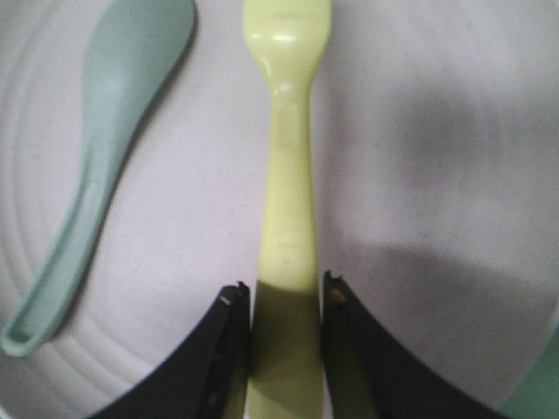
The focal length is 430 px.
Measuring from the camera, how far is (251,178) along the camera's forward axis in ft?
0.534

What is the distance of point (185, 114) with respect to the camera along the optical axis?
0.167 m

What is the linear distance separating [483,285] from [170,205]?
0.373 ft

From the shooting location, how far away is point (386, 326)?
150 mm

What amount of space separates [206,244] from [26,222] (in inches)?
2.84

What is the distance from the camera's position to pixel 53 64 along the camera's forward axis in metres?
0.172

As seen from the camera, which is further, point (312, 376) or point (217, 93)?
point (217, 93)

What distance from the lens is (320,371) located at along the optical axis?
110mm

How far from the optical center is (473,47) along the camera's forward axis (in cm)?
14.8

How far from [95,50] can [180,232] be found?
0.074 m

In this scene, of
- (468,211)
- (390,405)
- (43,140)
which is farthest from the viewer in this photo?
(43,140)

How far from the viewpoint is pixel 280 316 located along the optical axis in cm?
10.9

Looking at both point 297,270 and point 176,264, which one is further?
point 176,264

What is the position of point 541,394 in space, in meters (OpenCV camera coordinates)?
(0.087, 0.064, 0.142)

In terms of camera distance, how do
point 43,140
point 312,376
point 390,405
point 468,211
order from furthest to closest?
point 43,140 → point 468,211 → point 312,376 → point 390,405

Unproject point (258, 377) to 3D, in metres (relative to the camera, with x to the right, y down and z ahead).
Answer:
(-0.005, 0.044, 0.107)

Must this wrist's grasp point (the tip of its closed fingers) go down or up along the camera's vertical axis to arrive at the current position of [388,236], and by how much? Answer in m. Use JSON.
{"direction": "up", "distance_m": 0.019}

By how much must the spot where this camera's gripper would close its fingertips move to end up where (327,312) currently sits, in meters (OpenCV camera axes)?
(0.009, -0.005, -0.012)

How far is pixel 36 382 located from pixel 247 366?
0.091 m

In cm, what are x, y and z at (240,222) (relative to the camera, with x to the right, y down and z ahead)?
(-1.4, 0.9, 16.2)

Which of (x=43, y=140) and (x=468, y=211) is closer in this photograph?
(x=468, y=211)

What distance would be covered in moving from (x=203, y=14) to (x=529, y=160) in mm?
128

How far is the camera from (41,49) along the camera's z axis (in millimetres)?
171

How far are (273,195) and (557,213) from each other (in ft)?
0.279

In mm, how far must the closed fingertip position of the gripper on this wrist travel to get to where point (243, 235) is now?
51

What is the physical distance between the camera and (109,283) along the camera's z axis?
16.6cm

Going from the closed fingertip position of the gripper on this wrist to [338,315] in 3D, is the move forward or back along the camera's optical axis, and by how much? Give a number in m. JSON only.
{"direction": "back", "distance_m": 0.023}
